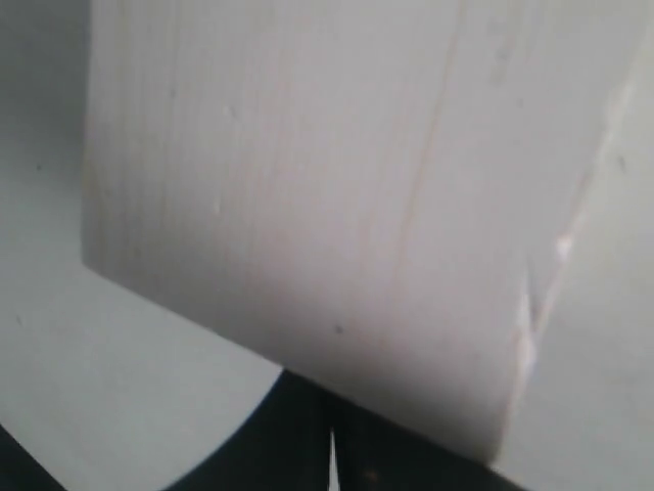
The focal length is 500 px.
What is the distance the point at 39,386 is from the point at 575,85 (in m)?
0.259

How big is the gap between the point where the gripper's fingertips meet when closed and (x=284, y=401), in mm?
38

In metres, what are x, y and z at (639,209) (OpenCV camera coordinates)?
(0.076, -0.004, 0.123)

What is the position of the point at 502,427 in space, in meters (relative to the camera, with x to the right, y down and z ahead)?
(0.051, 0.058, 0.146)

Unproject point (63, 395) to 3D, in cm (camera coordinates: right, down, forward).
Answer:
(-12.3, 7.9, 23.9)

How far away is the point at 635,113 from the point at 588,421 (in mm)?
81

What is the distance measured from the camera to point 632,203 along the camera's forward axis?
0.123 metres

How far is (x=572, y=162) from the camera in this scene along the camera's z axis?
12.6cm

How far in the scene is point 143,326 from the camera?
0.680ft

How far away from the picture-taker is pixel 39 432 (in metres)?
0.253

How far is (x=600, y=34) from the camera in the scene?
4.71 inches

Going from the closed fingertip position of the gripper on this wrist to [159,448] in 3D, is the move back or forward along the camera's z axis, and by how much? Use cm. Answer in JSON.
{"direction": "forward", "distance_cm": 9.5}

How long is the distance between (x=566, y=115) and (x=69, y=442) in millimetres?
253

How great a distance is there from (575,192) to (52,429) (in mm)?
253

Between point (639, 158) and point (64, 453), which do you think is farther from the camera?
point (64, 453)

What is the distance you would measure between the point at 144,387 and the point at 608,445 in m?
0.170

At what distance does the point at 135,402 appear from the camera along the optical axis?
0.217m

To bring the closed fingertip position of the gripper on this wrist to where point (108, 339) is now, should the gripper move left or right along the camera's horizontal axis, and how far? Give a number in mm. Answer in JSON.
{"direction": "left", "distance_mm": 95}

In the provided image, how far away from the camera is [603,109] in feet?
0.401

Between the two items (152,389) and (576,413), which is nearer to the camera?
(576,413)

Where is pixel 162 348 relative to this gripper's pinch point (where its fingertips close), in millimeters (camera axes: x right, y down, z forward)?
(-67, 16, 84)

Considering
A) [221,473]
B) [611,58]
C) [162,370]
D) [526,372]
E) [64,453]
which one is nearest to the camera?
[221,473]

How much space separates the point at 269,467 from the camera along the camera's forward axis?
64 millimetres

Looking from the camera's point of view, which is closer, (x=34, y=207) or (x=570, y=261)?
(x=570, y=261)

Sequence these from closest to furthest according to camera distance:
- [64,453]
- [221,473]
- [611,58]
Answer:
[221,473]
[611,58]
[64,453]

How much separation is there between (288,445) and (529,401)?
97mm

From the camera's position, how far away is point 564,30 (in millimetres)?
122
